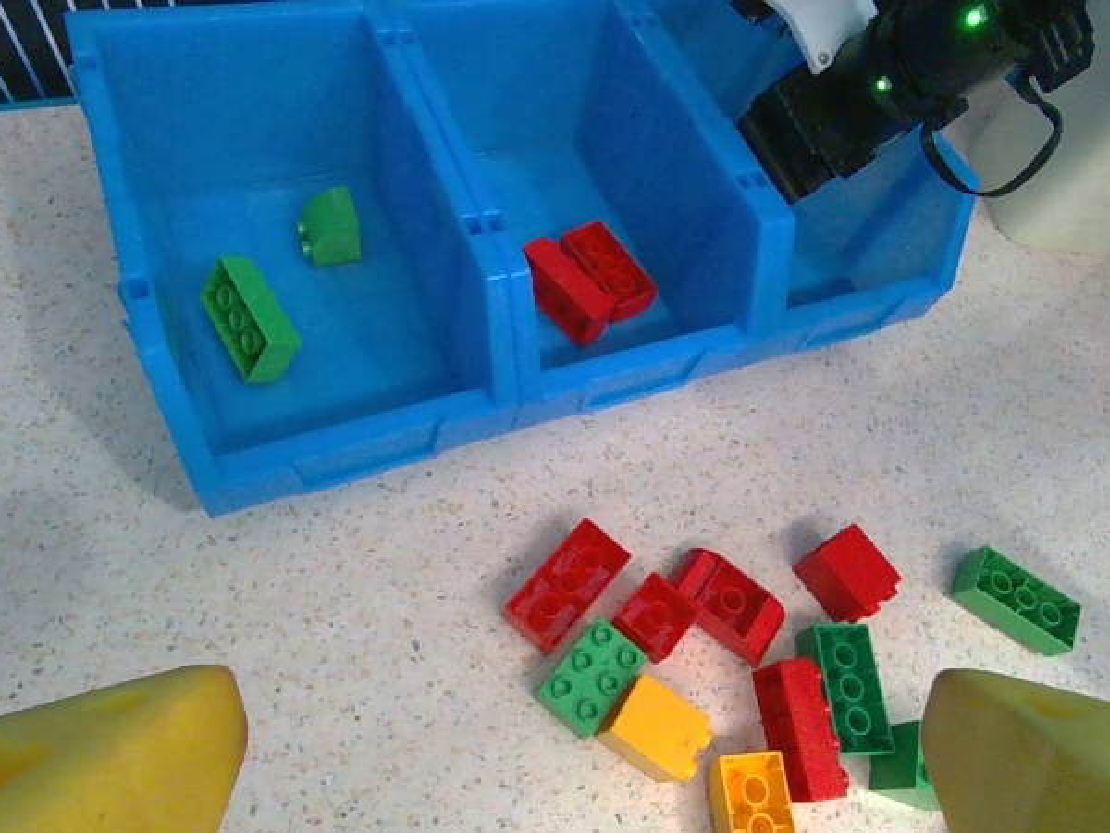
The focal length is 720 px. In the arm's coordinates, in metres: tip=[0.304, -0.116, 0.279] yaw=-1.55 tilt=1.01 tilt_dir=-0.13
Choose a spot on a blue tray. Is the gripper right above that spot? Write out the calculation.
Blue tray: at (348, 454)
Going straight down, the gripper lands at: (446, 807)
Gap right in the picture ≈ -0.063 m
Gap up in the picture ≈ 0.145 m
Picture right, in the arm's axes = (cos(yaw), sin(yaw)) = (cos(-1.55), sin(-1.55)) = (0.021, -1.000)
Picture up, in the arm's axes = (-sin(yaw), cos(yaw)) = (1.000, 0.021)
Move = gap right × picture right + gap up × picture up = -0.063 × (0.021, -1.000) + 0.145 × (1.000, 0.021) = (0.144, 0.066) m
Target = tip + move = (0.304, -0.116) + (0.144, 0.066) = (0.448, -0.050) m
Length of the move = √(0.144² + 0.066²) = 0.158 m
Lined up (within 0.02 m)? 0.158 ≥ 0.02, so no
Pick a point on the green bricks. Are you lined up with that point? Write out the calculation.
Green bricks: at (252, 319)
Going straight down, the gripper lands at: (446, 807)
Gap right in the picture ≈ -0.125 m
Gap up in the picture ≈ 0.225 m
Picture right, in the arm's axes = (cos(yaw), sin(yaw)) = (cos(-1.55), sin(-1.55)) = (0.021, -1.000)
Picture up, in the arm's axes = (-sin(yaw), cos(yaw)) = (1.000, 0.021)
Move = gap right × picture right + gap up × picture up = -0.125 × (0.021, -1.000) + 0.225 × (1.000, 0.021) = (0.222, 0.130) m
Target = tip + move = (0.304, -0.116) + (0.222, 0.130) = (0.526, 0.014) m
Length of the move = √(0.222² + 0.130²) = 0.257 m
Lined up (within 0.02 m)? 0.257 ≥ 0.02, so no
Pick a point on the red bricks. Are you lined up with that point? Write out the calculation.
Red bricks: at (589, 282)
Going straight down, the gripper lands at: (446, 807)
Gap right in the picture ≈ 0.056 m
Gap up in the picture ≈ 0.281 m
Picture right, in the arm's axes = (cos(yaw), sin(yaw)) = (cos(-1.55), sin(-1.55)) = (0.021, -1.000)
Picture up, in the arm's axes = (-sin(yaw), cos(yaw)) = (1.000, 0.021)
Move = gap right × picture right + gap up × picture up = 0.056 × (0.021, -1.000) + 0.281 × (1.000, 0.021) = (0.282, -0.050) m
Target = tip + move = (0.304, -0.116) + (0.282, -0.050) = (0.586, -0.166) m
Length of the move = √(0.282² + (-0.050)²) = 0.286 m
Lined up (within 0.02 m)? 0.286 ≥ 0.02, so no
